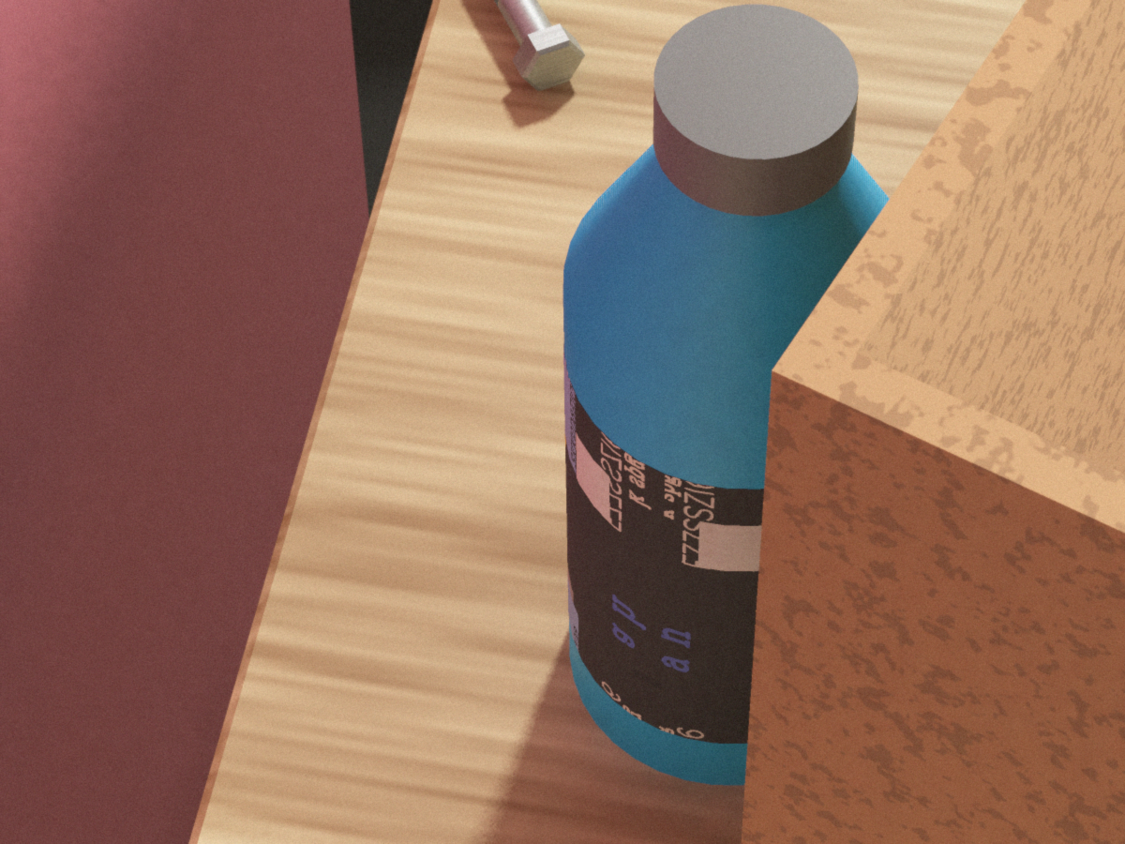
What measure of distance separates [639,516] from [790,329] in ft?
0.168

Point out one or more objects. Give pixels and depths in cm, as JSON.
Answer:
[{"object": "bottle", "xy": [697, 371], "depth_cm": 51.9}]

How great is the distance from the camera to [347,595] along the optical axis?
63.6cm

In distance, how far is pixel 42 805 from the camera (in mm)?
749

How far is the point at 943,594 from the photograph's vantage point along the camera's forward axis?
0.408 metres

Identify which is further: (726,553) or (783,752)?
(726,553)

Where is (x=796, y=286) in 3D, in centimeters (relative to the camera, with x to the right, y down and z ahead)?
(3.5, -2.0, 51.2)

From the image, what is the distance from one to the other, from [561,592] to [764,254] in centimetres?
14.3

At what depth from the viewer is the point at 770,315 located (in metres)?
0.513

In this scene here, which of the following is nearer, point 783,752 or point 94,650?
point 783,752

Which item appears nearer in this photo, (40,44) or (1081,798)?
(1081,798)

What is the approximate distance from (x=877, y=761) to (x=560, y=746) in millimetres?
176

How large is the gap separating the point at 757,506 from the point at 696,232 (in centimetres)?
5.2

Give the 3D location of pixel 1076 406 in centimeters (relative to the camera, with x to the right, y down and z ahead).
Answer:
(8.0, -0.2, 53.3)

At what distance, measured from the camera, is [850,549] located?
1.351 feet

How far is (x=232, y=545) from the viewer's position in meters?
0.904

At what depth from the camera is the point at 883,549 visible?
1.339ft

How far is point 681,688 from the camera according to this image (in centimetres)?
58.7
